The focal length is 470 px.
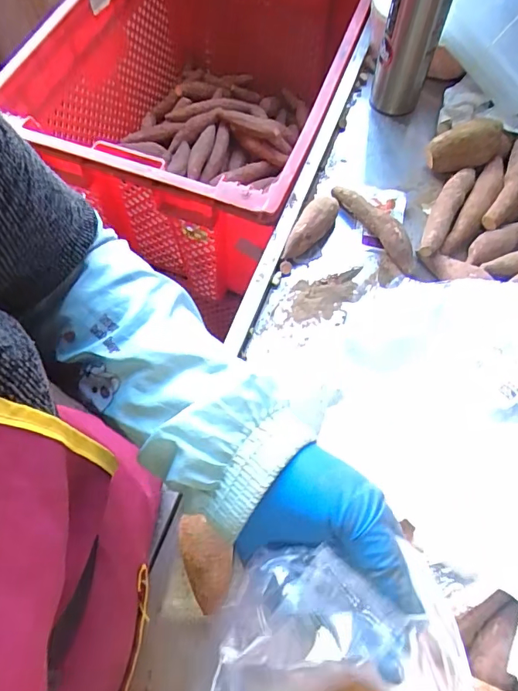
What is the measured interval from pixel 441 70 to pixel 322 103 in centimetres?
19.6

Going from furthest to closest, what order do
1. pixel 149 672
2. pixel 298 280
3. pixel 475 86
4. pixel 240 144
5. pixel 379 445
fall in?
pixel 240 144, pixel 475 86, pixel 298 280, pixel 379 445, pixel 149 672

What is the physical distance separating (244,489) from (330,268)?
418 mm

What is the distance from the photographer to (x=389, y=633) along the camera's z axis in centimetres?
20.1

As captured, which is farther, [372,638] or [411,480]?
[411,480]

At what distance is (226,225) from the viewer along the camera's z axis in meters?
0.719

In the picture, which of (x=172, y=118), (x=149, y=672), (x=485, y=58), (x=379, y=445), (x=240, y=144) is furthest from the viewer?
(x=172, y=118)

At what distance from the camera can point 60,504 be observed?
0.621 feet

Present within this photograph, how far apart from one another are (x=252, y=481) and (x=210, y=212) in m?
0.505

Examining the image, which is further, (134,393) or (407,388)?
(407,388)

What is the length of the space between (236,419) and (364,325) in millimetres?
340

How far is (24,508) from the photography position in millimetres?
169

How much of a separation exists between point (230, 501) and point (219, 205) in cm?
47.6

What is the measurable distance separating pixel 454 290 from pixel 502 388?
0.421 ft

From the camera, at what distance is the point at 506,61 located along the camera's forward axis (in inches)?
26.97

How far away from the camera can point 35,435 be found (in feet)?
0.594

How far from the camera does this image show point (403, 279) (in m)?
0.569

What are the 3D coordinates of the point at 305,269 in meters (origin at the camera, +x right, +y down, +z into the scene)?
(0.060, -0.097, 0.597)

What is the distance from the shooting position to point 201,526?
0.398 meters

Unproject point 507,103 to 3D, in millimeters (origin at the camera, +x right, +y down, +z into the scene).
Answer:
(377, -368, 708)

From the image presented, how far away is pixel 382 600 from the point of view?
0.207m

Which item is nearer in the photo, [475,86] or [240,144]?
[475,86]

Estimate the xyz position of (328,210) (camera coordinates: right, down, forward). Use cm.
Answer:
(8.9, -17.3, 59.8)
